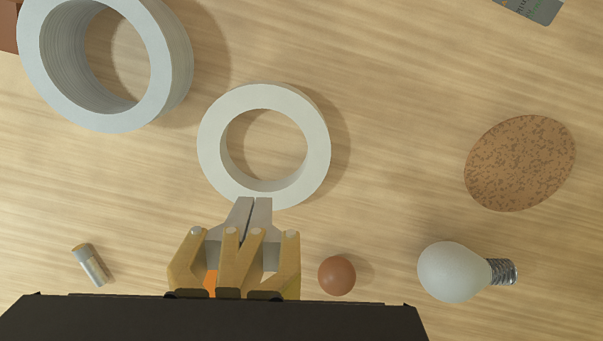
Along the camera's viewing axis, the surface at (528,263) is 13.5 in out.
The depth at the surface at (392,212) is 12.6 in.
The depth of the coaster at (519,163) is 11.5 in.
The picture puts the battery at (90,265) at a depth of 13.3 in.
